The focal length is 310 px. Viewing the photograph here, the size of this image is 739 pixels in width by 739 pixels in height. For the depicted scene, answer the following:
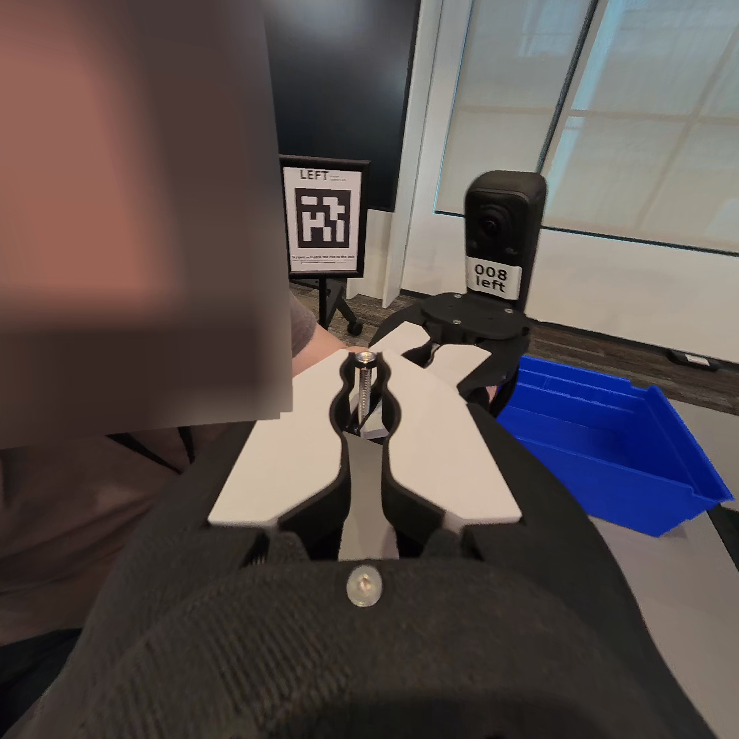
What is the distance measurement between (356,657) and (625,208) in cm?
308.0

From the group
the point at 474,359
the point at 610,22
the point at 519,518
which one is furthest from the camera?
the point at 610,22

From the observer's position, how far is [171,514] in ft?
0.213

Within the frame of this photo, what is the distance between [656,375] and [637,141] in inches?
61.98

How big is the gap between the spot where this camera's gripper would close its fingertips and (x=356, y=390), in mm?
25

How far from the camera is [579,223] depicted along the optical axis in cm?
235.8

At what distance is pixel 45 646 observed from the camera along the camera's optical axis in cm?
35.4

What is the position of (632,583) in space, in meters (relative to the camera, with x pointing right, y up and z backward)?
(0.282, -0.230, -0.333)

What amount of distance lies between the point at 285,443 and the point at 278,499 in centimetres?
1.7

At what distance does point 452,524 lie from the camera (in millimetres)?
64

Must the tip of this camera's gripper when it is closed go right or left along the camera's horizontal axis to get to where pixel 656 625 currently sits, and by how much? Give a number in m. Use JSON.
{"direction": "right", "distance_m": 0.281}

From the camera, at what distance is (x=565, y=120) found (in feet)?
6.971

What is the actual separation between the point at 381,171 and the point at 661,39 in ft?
6.783

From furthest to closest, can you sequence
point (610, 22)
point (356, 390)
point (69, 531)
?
1. point (610, 22)
2. point (69, 531)
3. point (356, 390)

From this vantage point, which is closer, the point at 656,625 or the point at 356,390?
the point at 356,390

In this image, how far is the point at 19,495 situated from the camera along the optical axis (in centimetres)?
24.9

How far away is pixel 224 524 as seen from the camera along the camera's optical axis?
63mm

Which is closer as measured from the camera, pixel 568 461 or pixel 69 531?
pixel 69 531

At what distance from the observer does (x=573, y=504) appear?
67 millimetres

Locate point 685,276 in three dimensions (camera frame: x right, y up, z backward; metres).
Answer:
(2.255, 0.660, -2.211)

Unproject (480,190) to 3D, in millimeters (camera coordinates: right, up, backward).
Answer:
(65, 104, -180)

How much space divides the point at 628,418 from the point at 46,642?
839 millimetres

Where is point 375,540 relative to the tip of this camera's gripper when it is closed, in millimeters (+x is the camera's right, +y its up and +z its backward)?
(8, -200, -206)

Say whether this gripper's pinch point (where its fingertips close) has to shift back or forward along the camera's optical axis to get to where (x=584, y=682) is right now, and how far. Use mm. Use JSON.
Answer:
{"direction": "back", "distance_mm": 104}

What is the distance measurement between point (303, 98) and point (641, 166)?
227.3cm

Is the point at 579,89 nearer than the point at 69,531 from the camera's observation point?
No

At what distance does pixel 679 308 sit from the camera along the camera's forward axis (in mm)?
2310
